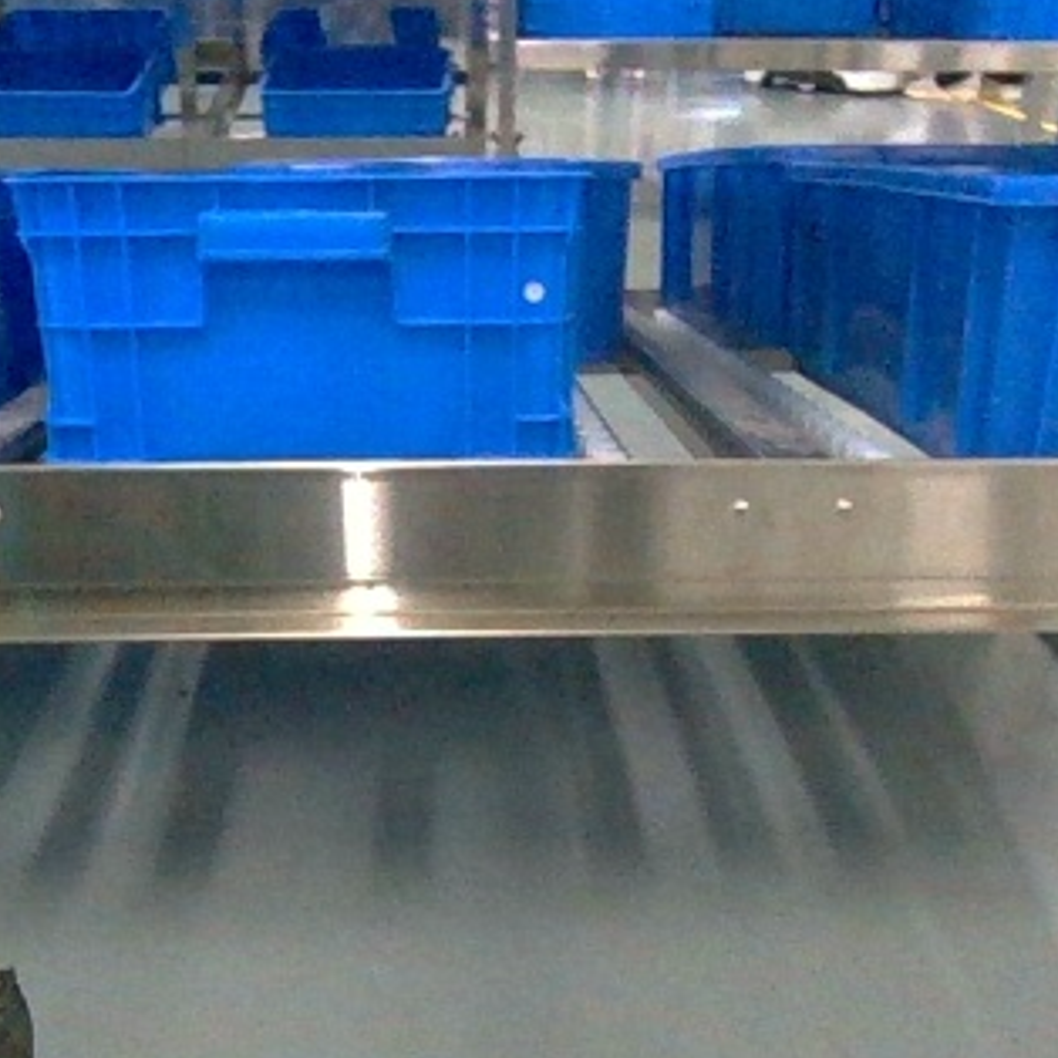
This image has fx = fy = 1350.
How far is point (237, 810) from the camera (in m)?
1.100
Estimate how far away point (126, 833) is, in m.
1.075
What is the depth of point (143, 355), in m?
0.766
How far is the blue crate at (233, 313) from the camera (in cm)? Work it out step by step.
Real size ≈ 29.8 cm
Edge pixels: (40, 316), (572, 309)
Size in pixels = √((572 − 40)² + (316 − 309)²) = 532 px
Depth = focal length × real size ÷ size in pixels = 1350 × 29.8 ÷ 532 = 75.6 cm
